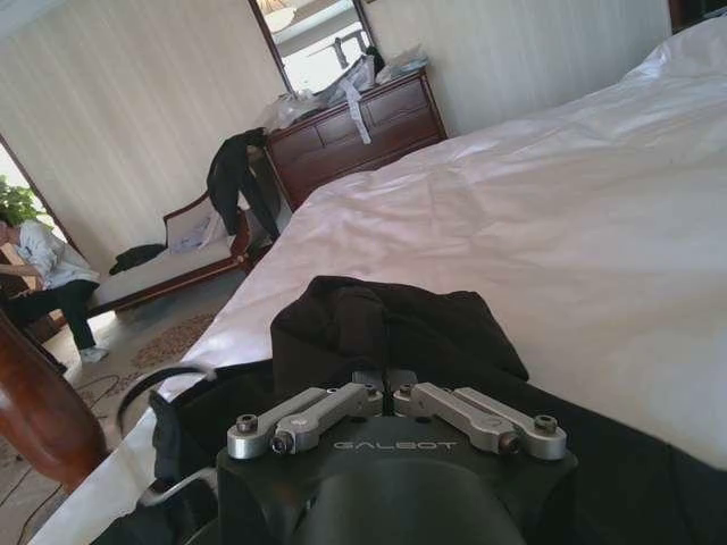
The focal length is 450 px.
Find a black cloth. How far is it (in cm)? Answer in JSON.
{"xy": [231, 176], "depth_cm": 273.4}
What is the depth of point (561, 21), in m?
2.960
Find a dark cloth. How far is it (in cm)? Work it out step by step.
Location: (132, 258)
Edges: (113, 265), (163, 245)
Span in pixels = √((163 - 113)² + (265 - 245)²) = 54 px
Physical span ≈ 45.8 cm
Depth = focal length × physical span / span in pixels = 450 × 45.8 / 54 = 381.7 cm
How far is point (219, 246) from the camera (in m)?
3.015
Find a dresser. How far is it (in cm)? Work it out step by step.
Location: (319, 150)
Edges: (276, 174), (435, 104)
Span in pixels = √((435 - 276)² + (174 - 104)²) = 174 px
Physical span ≈ 115.0 cm
Depth = focal length × physical span / span in pixels = 450 × 115.0 / 174 = 297.4 cm
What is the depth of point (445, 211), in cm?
77.7
